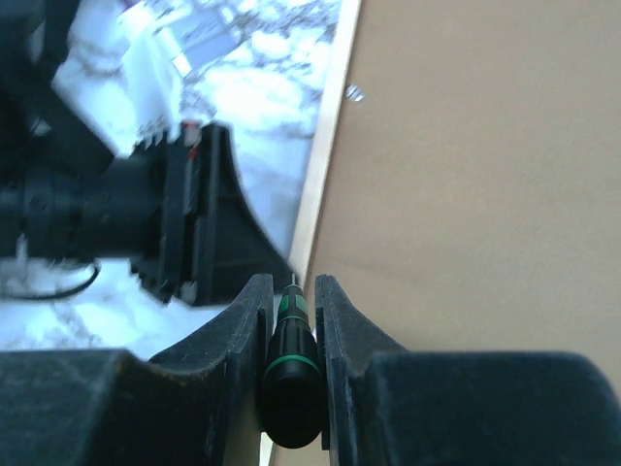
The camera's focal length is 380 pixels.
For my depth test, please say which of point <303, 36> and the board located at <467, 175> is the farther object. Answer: Point <303, 36>.
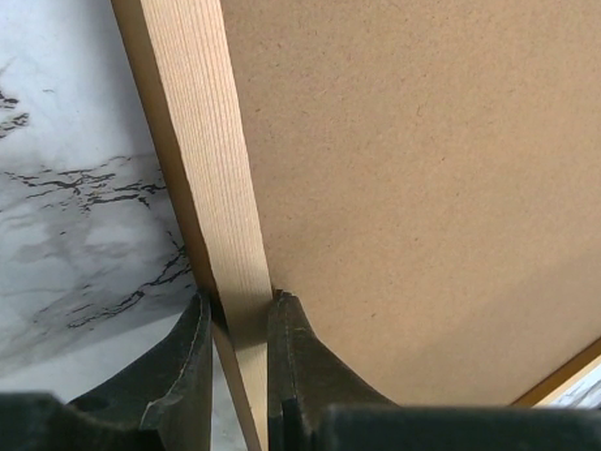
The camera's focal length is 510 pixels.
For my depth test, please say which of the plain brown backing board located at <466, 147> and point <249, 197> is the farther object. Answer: The plain brown backing board located at <466, 147>.
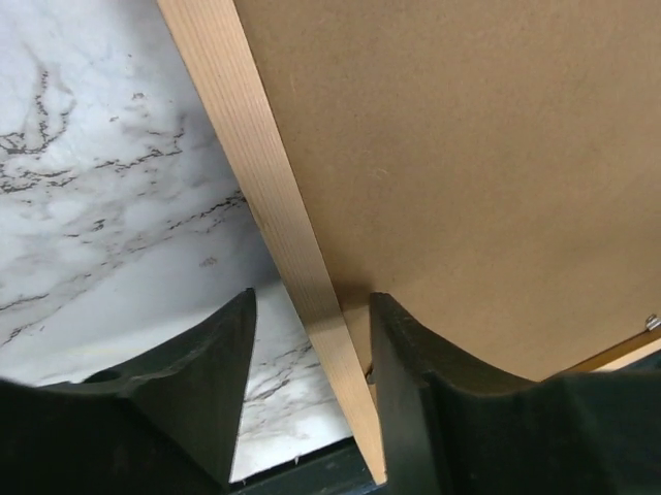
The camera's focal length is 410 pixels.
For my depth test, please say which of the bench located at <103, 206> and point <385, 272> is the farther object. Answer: Point <385, 272>.
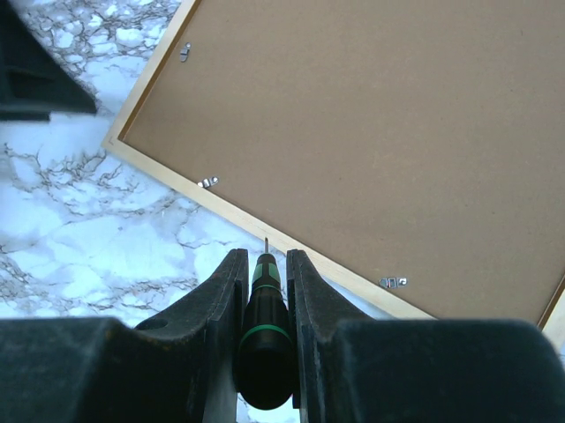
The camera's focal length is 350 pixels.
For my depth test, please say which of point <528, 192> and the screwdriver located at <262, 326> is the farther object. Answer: Point <528, 192>.
